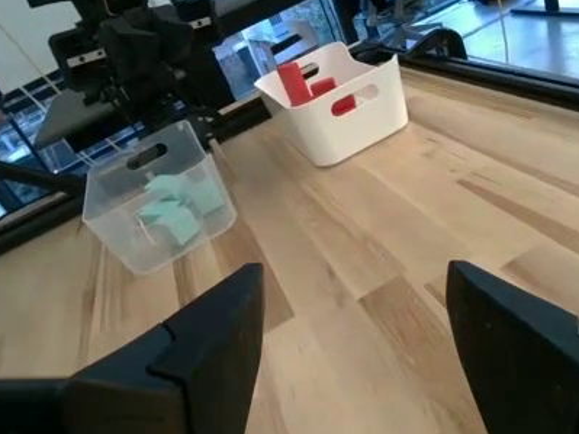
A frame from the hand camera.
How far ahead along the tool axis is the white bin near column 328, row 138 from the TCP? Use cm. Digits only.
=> 41
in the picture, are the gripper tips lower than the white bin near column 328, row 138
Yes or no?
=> yes
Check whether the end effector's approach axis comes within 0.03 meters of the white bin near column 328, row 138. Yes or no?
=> no
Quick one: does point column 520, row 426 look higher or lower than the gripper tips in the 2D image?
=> lower
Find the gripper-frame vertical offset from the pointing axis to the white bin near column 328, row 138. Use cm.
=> 6 down
